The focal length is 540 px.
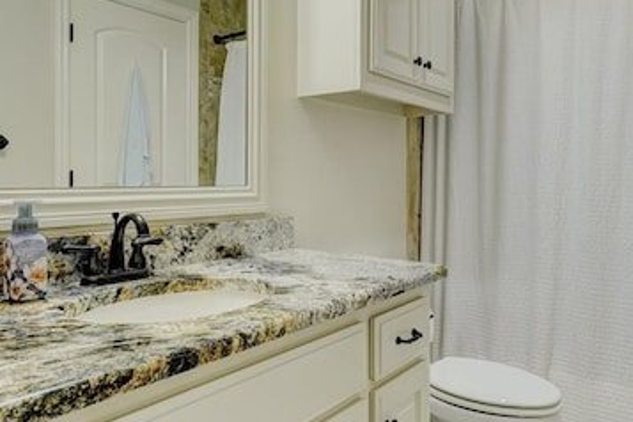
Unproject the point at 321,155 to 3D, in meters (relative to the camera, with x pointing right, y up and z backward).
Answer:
(0.02, 0.19, -1.78)

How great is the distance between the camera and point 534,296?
213cm

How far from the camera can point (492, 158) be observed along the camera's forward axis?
2201mm

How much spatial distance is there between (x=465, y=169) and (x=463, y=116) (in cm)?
23

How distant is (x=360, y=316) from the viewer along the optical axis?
1.09 meters

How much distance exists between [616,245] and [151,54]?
5.56ft

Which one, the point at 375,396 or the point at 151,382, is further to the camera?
the point at 375,396

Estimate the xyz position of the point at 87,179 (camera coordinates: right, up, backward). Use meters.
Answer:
(-0.51, 0.07, -1.23)

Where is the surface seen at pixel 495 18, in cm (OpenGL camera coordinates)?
(75, 80, -217)

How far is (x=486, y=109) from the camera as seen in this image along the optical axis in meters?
2.21

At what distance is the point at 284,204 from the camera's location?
1649 mm

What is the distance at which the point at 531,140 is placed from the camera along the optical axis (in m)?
2.12

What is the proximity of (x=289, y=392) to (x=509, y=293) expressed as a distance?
1.52 m

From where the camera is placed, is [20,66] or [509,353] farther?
[509,353]

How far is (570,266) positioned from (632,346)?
338mm

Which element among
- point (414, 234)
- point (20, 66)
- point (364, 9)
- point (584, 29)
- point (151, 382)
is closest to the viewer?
point (151, 382)

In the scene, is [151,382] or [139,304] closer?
[151,382]

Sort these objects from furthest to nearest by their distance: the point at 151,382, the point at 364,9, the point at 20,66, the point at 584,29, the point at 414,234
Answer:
1. the point at 414,234
2. the point at 584,29
3. the point at 364,9
4. the point at 20,66
5. the point at 151,382

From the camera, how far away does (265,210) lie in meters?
1.59

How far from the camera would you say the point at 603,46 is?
193 centimetres

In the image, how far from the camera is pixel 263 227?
1552 mm

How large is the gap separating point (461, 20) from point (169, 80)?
1.42 metres

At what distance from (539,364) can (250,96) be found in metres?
1.53
